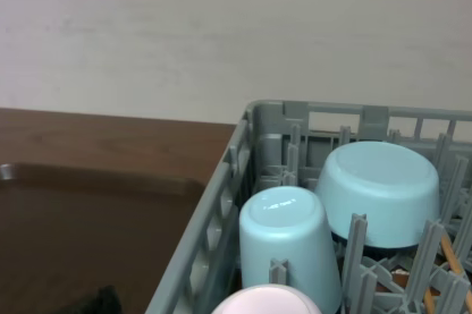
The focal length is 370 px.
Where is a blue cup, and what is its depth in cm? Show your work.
Position in the image: (285, 223)
Opposite edges: (240, 256), (333, 251)
Size in pixels = sqrt((333 - 240)^2 + (256 - 251)^2) = 93 px
Real size: about 6.1 cm
Distance from the camera = focal length * real size / size in pixels = 370 * 6.1 / 93 = 24.3 cm
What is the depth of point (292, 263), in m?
0.226
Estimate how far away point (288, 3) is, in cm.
52.8
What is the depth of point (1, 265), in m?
0.325
